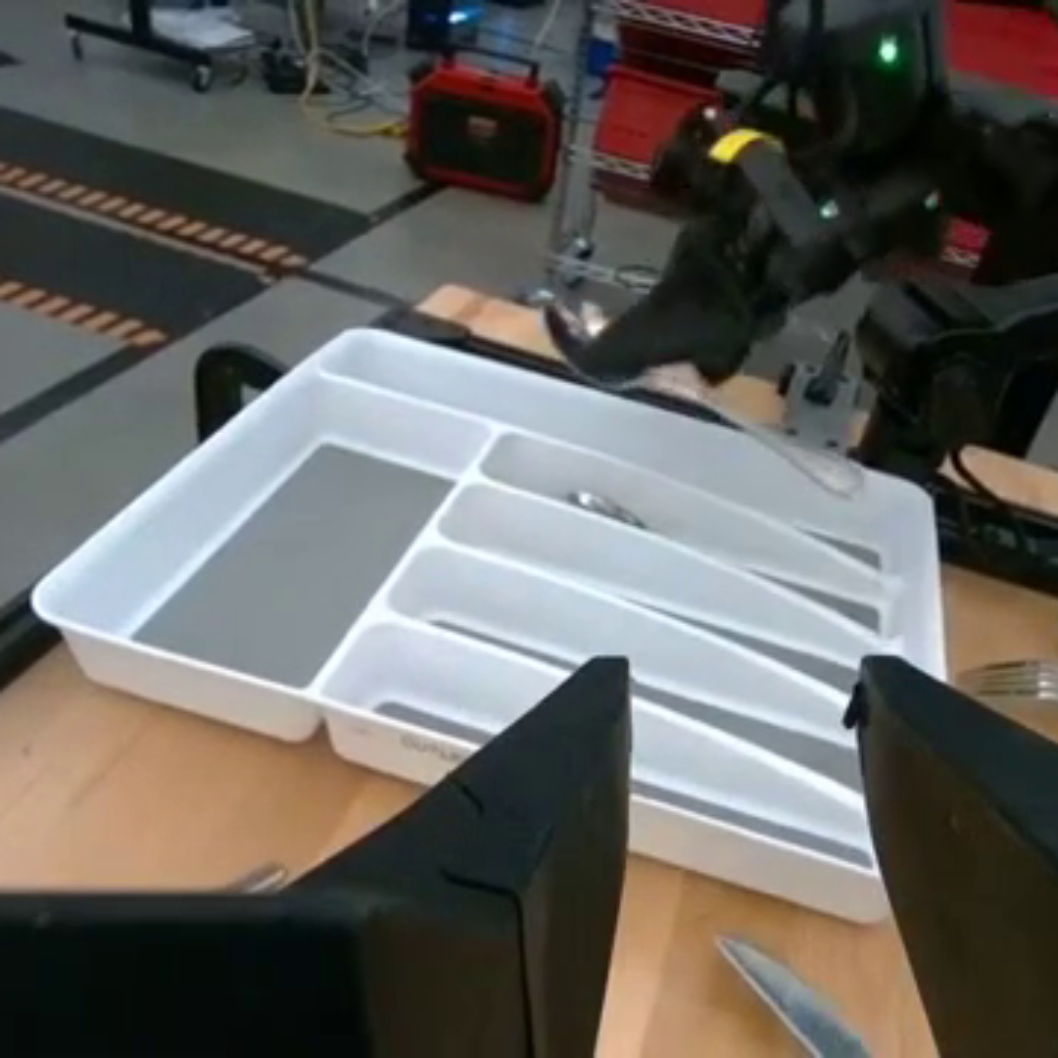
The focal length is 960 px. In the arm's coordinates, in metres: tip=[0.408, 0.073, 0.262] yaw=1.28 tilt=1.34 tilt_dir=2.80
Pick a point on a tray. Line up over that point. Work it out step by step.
Tray: at (504, 589)
Where the gripper would land: below the picture
Error right in the picture ≈ -0.046 m
Error up in the picture ≈ 0.299 m
Picture right, in the arm's axes = (cos(yaw), sin(yaw)) = (cos(1.28), sin(1.28)) = (0.287, 0.958)
Picture up, in the arm's axes = (-sin(yaw), cos(yaw)) = (-0.958, 0.287)
Move = error right × picture right + error up × picture up = -0.046 × (0.287, 0.958) + 0.299 × (-0.958, 0.287) = (-0.300, 0.042) m
Target = tip + move = (0.408, 0.073) + (-0.300, 0.042) = (0.108, 0.115) m
Distance to move = √((-0.300)² + 0.042²) = 0.303 m
Lined up before moving (within 0.02 m)? 0.303 ≥ 0.02, so no
